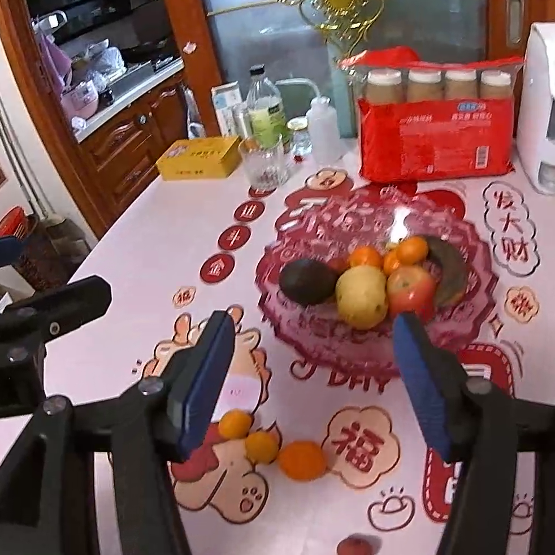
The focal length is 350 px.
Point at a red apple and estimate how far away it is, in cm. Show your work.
Pixel: (411, 286)
Opposite edges: (386, 289), (434, 295)
Size in the image = sqrt((434 - 386)^2 + (295 - 289)^2) = 48 px
Actual size ≈ 5.4 cm
Distance from the camera = focal length * actual size / size in the image = 350 * 5.4 / 48 = 39.4 cm
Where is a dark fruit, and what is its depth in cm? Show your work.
Pixel: (307, 283)
Opposite edges: (280, 274), (335, 290)
Size in the image = sqrt((335 - 280)^2 + (290 - 274)^2) = 57 px
Actual size ≈ 6.5 cm
Distance from the camera = focal length * actual size / size in the image = 350 * 6.5 / 57 = 39.9 cm
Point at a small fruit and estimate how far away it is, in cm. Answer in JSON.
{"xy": [234, 426], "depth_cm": 30.6}
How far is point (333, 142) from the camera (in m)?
0.670
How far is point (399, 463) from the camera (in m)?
0.275
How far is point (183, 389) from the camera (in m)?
0.073
